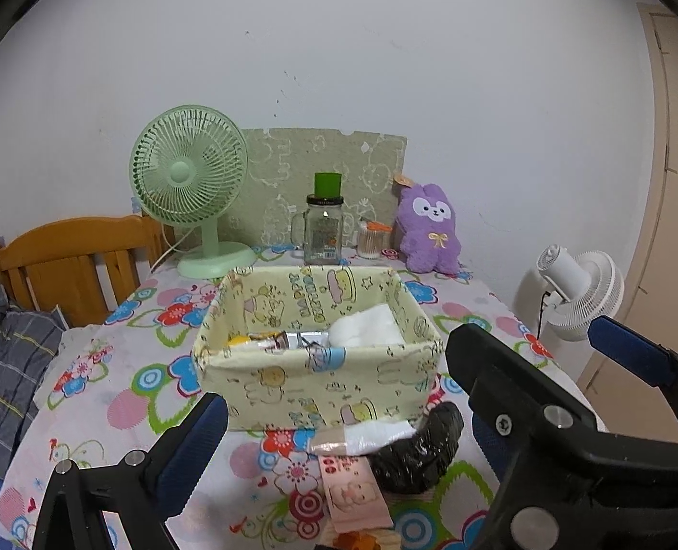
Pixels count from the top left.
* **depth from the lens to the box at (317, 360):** 8 inches.
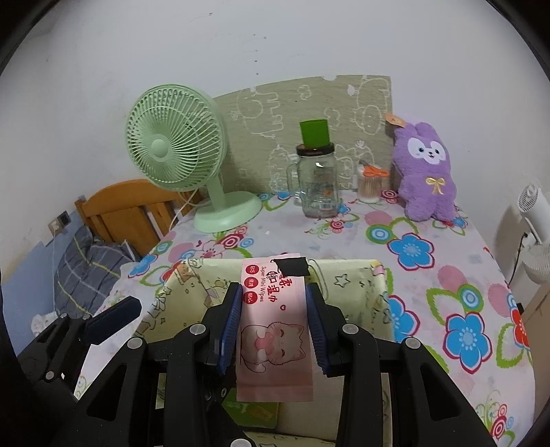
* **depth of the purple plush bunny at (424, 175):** 12 inches.
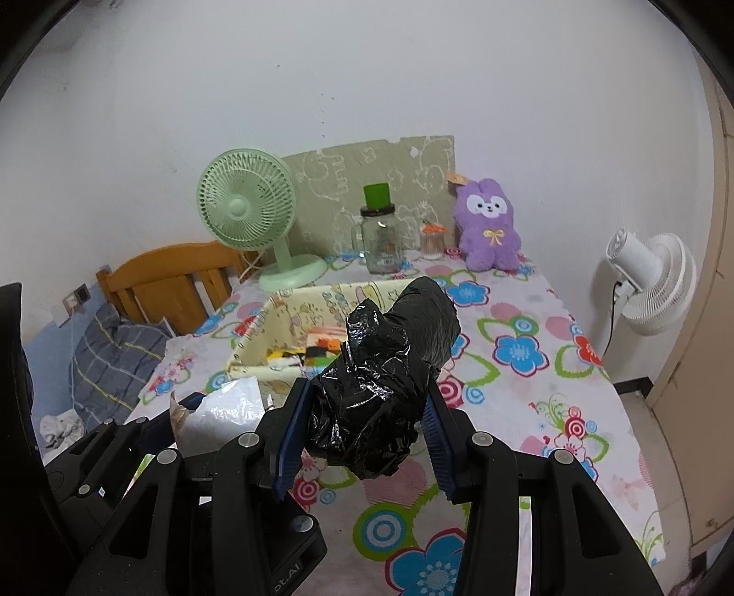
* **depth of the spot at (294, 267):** 26 inches.
